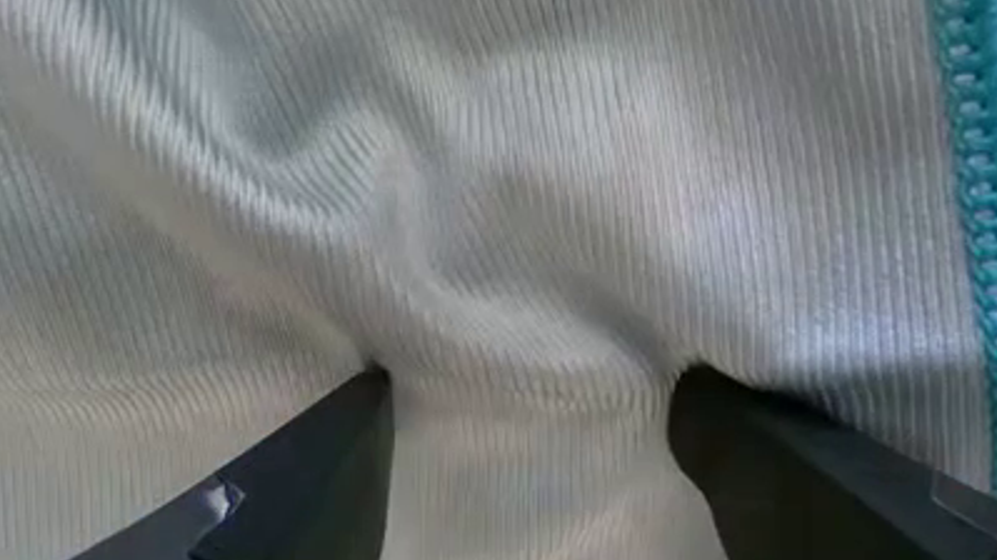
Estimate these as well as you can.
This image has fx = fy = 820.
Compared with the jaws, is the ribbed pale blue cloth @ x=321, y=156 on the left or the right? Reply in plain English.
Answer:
To bring the tool in line with the ribbed pale blue cloth @ x=321, y=156, nudge it left.
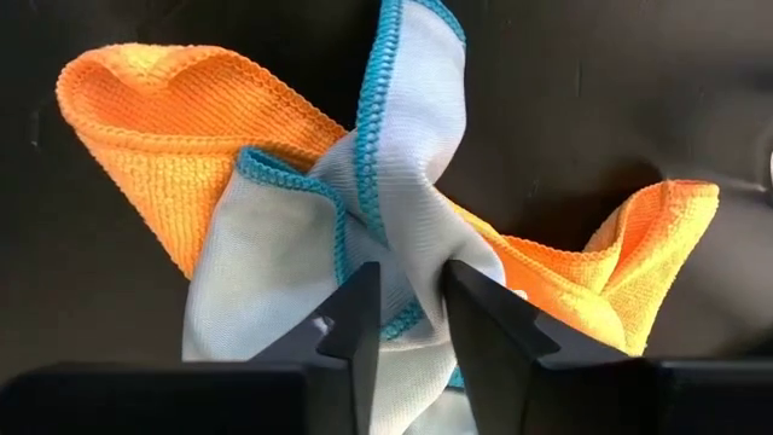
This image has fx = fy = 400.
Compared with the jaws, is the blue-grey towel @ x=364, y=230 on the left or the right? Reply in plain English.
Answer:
To bring the tool in line with the blue-grey towel @ x=364, y=230, nudge it left.
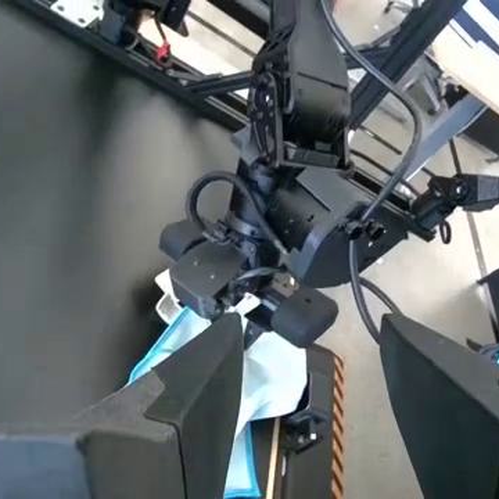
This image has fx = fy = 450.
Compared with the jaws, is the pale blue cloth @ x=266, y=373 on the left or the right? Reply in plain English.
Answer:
To bring the tool in line with the pale blue cloth @ x=266, y=373, nudge it left.
